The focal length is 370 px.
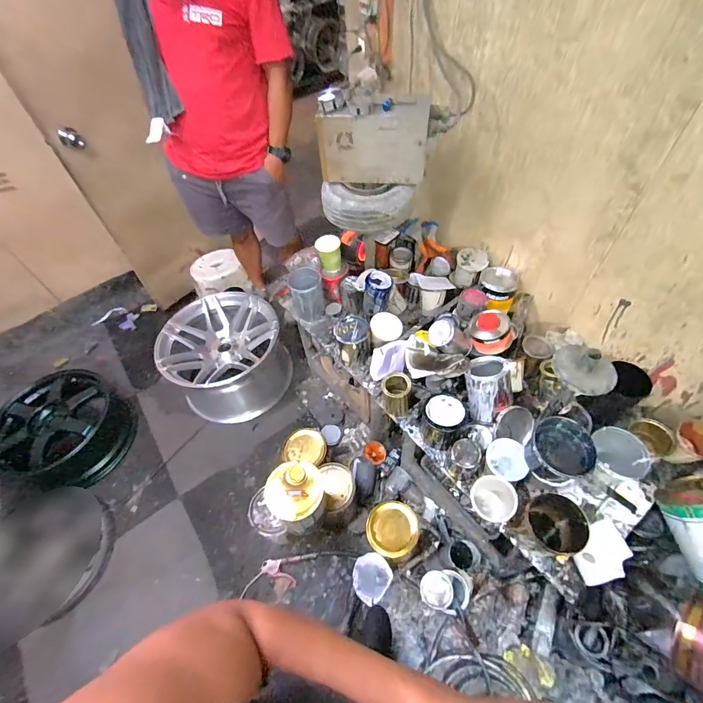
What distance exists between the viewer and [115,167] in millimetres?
1605

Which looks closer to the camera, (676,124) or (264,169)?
(676,124)

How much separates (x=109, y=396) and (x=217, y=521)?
0.725m

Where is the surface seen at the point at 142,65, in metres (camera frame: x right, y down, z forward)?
(-0.630, -0.862, 1.115)

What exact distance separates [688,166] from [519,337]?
47.7 centimetres

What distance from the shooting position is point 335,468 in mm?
1311

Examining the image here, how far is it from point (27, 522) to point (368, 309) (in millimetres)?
1580

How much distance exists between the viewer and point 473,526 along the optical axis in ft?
4.029

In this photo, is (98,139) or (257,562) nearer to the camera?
(257,562)

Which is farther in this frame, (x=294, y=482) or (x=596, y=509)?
(x=294, y=482)

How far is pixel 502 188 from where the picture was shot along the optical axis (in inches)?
39.11

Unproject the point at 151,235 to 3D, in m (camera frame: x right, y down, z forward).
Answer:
(-1.039, -0.601, 1.921)

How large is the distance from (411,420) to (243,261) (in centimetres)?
133.8

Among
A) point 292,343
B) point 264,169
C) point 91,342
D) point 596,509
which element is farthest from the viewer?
point 91,342

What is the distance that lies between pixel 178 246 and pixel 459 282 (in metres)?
1.613

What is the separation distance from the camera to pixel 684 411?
2.976 feet

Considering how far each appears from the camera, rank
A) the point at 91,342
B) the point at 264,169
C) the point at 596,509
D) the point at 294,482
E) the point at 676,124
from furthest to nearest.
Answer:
the point at 91,342, the point at 264,169, the point at 294,482, the point at 596,509, the point at 676,124

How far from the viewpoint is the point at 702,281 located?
73.9 cm

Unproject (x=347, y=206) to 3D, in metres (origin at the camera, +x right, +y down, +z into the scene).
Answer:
(-0.009, -0.356, 0.906)

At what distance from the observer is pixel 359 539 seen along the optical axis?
137.0cm

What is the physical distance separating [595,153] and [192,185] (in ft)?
4.499

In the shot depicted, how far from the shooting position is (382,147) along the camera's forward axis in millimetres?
853

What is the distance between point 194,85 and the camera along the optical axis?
1.195 meters
